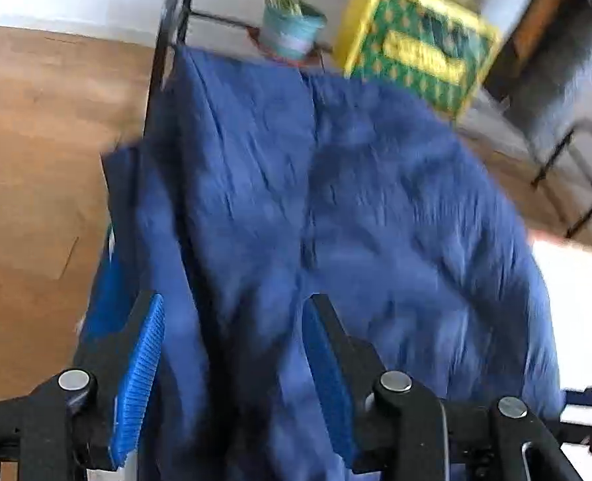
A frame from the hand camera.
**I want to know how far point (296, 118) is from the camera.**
26.7 cm

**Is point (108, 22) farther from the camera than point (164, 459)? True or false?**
true

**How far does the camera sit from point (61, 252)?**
65.4 cm

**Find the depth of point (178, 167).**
20.3 cm

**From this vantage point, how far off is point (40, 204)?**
69.6 cm

